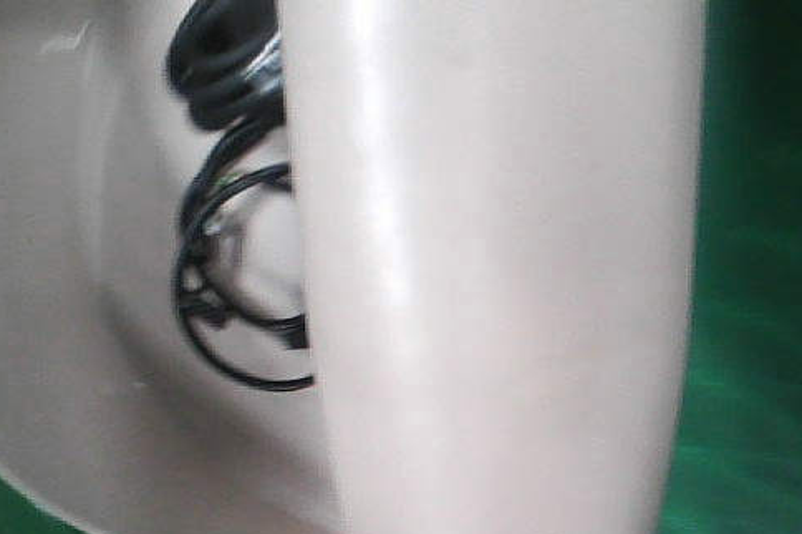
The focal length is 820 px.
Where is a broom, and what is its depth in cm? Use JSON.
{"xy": [494, 330], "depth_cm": 7.2}
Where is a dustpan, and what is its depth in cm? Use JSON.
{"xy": [72, 365], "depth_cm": 25.7}
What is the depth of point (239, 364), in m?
0.277
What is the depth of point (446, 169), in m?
0.069
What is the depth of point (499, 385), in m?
0.073
